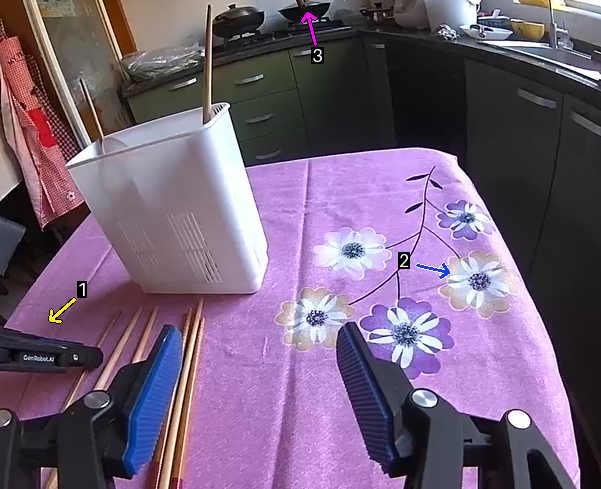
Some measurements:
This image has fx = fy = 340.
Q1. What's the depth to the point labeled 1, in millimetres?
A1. 320 mm

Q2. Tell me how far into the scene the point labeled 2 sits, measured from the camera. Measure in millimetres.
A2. 283 mm

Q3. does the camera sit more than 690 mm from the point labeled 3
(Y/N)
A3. Y

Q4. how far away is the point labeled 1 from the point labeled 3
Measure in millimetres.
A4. 1918 mm

